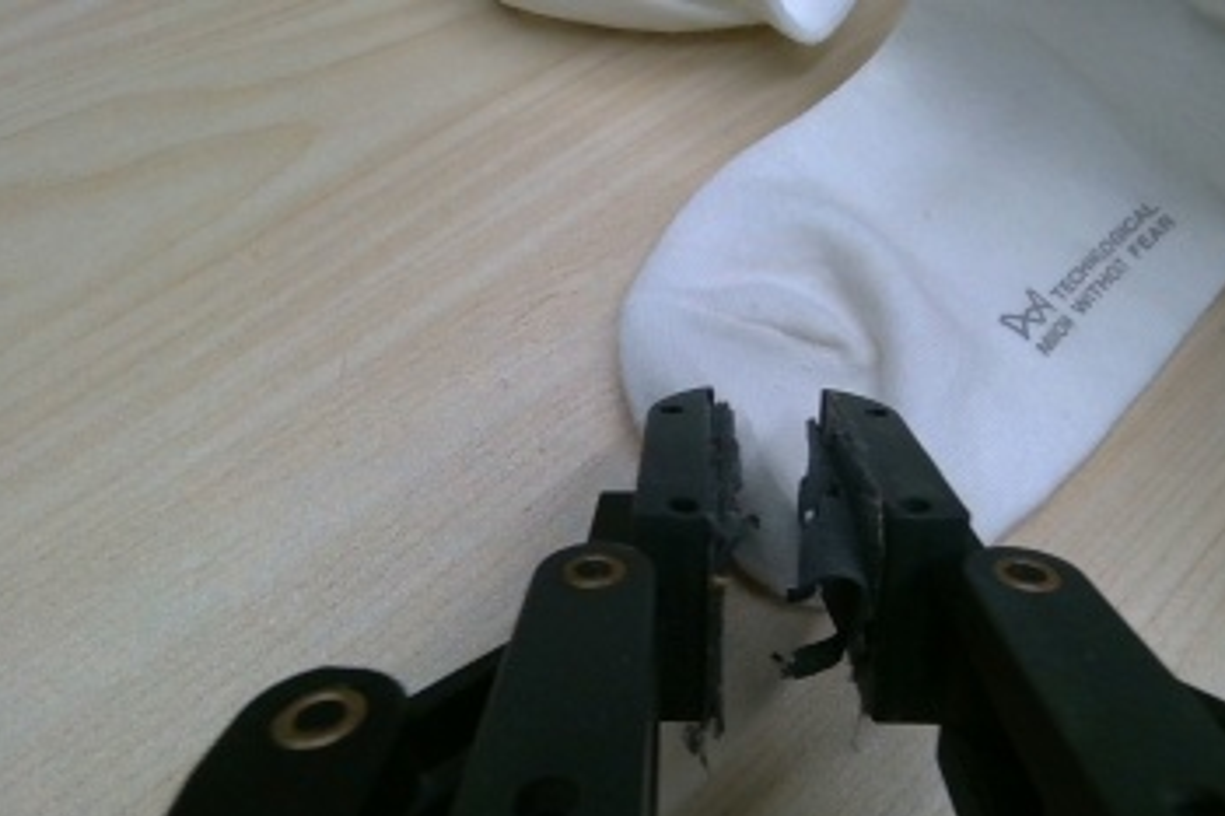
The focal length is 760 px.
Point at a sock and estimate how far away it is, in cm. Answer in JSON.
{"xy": [964, 250], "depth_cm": 12.9}
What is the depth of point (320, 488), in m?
0.110
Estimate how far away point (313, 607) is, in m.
0.102
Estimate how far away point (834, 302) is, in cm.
11.8
